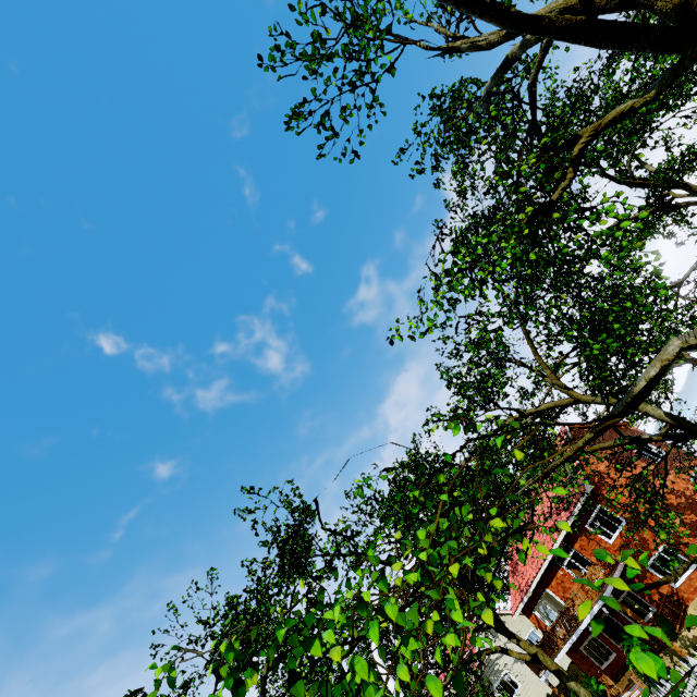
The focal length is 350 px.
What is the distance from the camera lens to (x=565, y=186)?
18.7 ft

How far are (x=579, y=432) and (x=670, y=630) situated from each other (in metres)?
27.8

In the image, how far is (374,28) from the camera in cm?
461

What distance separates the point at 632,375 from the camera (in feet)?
34.5

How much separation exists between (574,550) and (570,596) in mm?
3628

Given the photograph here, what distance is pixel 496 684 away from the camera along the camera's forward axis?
1128 inches

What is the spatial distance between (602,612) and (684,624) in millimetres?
5168

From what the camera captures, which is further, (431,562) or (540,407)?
(540,407)

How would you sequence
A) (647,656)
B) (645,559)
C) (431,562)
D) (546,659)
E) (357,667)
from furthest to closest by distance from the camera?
(546,659)
(431,562)
(357,667)
(645,559)
(647,656)

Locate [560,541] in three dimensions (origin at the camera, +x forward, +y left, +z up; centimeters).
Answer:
(2189, -1331, -1214)

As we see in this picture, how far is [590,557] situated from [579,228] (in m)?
23.6

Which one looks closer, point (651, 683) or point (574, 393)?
point (574, 393)

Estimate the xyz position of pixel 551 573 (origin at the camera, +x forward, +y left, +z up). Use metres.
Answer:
(23.53, -13.71, -15.19)

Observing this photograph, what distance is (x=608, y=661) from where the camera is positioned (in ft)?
71.8

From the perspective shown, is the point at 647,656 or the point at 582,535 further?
the point at 582,535

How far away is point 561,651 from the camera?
20.9 m

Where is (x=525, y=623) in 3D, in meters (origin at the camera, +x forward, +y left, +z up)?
(32.88, -16.69, -25.94)

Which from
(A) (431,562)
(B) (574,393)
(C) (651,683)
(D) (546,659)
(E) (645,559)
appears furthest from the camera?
(C) (651,683)

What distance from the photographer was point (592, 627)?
6.99ft

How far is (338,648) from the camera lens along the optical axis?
2023 millimetres

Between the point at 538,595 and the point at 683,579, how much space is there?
9.60 m

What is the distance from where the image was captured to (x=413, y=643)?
2.38m

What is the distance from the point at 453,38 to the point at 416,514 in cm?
790
